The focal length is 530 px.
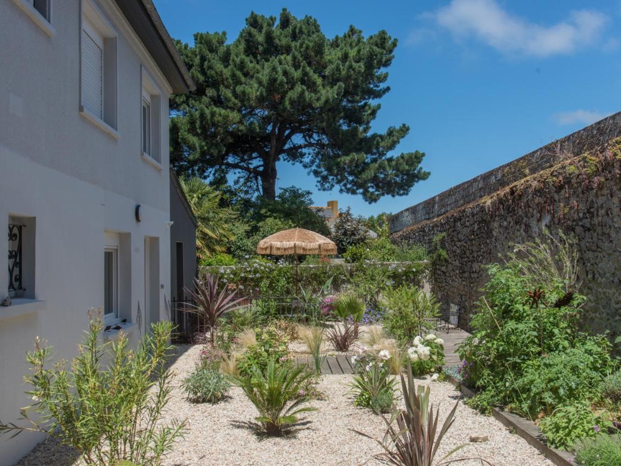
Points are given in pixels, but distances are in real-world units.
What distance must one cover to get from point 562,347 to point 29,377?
4.62m

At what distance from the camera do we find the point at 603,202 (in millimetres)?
6133

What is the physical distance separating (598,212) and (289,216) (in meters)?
16.8

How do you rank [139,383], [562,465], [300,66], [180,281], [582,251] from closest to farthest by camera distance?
[139,383] → [562,465] → [582,251] → [180,281] → [300,66]

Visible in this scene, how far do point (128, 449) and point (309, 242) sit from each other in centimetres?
852

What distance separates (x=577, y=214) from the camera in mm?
6704

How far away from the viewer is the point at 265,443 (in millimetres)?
4596

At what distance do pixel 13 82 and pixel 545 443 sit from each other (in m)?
5.06

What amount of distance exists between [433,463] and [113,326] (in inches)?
169

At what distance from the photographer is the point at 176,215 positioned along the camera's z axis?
34.9 feet

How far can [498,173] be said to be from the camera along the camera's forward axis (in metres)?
10.4

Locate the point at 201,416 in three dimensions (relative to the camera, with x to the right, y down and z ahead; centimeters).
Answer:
(-113, 190, 544)

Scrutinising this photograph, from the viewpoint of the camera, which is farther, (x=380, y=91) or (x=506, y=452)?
(x=380, y=91)

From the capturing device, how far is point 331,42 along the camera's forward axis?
76.3ft

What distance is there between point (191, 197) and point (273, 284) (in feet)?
21.1

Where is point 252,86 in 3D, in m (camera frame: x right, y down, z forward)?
(-2.20, -5.52, 19.82)

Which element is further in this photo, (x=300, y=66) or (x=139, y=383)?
(x=300, y=66)

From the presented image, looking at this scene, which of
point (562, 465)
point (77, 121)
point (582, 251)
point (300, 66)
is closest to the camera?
point (562, 465)

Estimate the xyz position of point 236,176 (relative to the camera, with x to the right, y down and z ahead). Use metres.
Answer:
(-3.44, -2.61, 24.33)

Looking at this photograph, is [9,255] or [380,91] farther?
[380,91]

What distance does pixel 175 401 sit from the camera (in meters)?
6.02

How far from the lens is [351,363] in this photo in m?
7.90

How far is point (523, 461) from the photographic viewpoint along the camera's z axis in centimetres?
412
